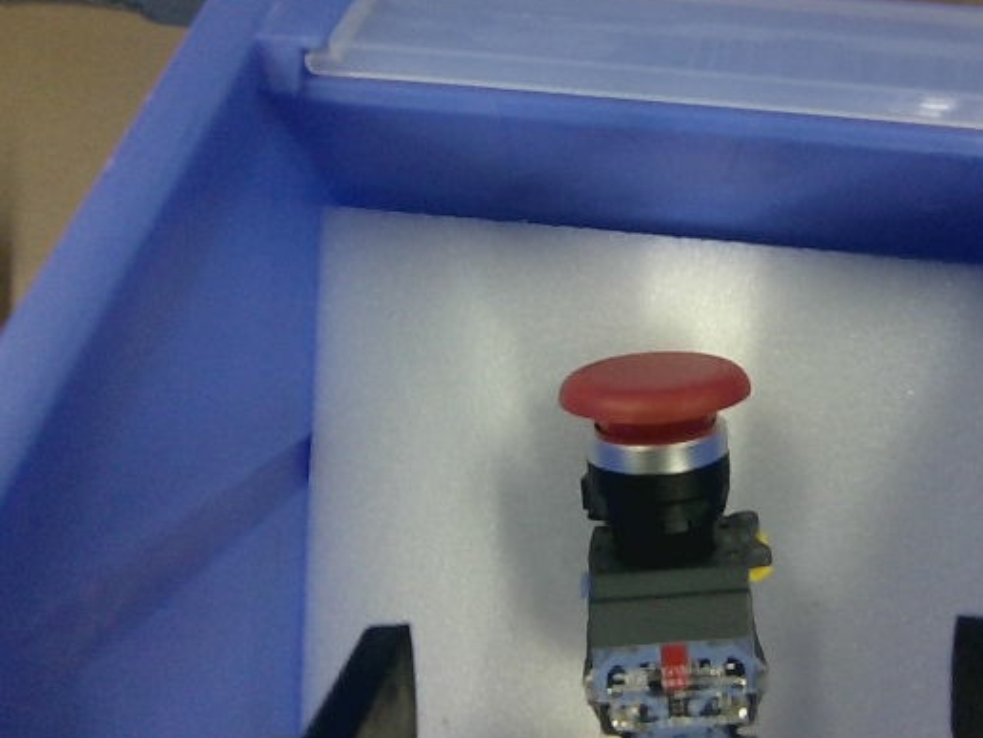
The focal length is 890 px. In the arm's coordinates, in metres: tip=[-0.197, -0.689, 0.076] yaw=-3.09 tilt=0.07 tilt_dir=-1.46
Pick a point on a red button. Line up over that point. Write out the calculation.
Red button: at (658, 397)
Where the gripper would land: (674, 617)
Error right in the picture ≈ -0.002 m
Error up in the picture ≈ 0.042 m
Picture right, in the arm's axes = (cos(yaw), sin(yaw)) = (cos(-3.09), sin(-3.09)) = (-0.999, -0.052)
Picture up, in the arm's axes = (-sin(yaw), cos(yaw)) = (0.052, -0.999)
Move = error right * picture right + error up * picture up = -0.002 * (-0.999, -0.052) + 0.042 * (0.052, -0.999) = (0.004, -0.042) m
New position = tip + move = (-0.197, -0.689) + (0.004, -0.042) = (-0.193, -0.731) m
Length of the move = sqrt(0.004^2 + (-0.042)^2) = 0.042 m
Lined up before moving (within 0.02 m)? 0.042 >= 0.02, so no
